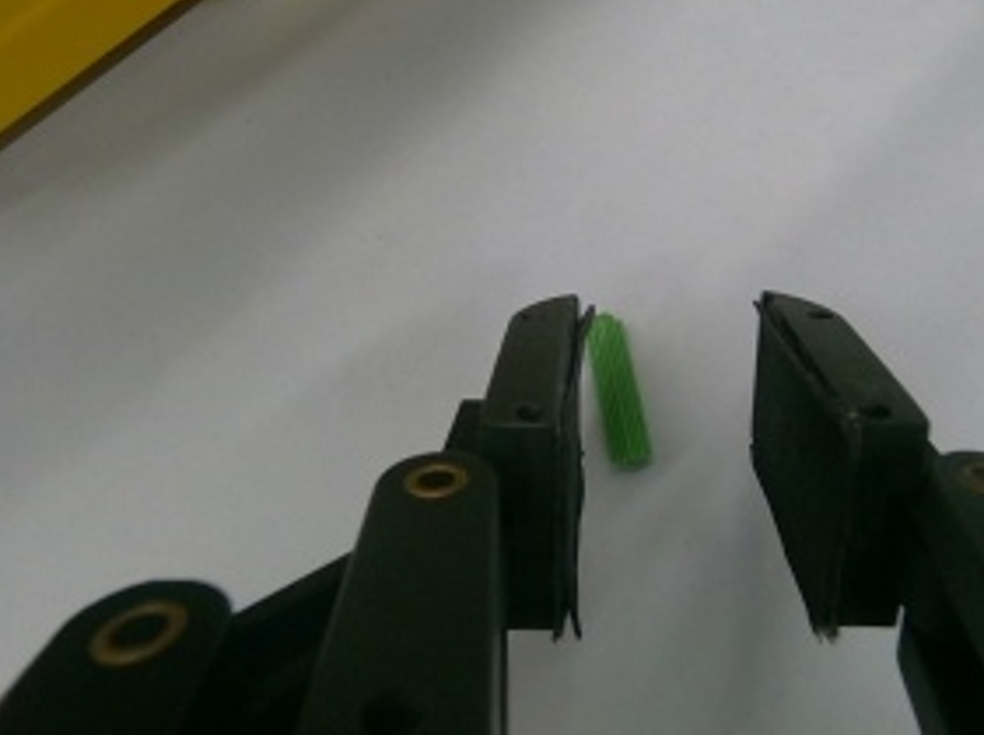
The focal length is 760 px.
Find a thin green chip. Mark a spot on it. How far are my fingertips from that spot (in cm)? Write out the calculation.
Where the fingertips would meet: at (657, 365), depth ≈ 11.4 cm
Thin green chip: at (632, 449), depth ≈ 12.3 cm
Ahead = object depth - fingertip depth = 12.3 - 11.4 = 0.9 cm
Right of the fingertips ≈ -0.3 cm
Down from the fingertips ≈ 1.4 cm
Total distance = sqrt(ahead^2 + right^2 + down^2) = sqrt(0.9^2 + (-0.3)^2 + 1.4^2) = 1.7 cm
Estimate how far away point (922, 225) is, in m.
0.138
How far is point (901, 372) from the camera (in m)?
0.129
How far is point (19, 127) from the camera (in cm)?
14.6
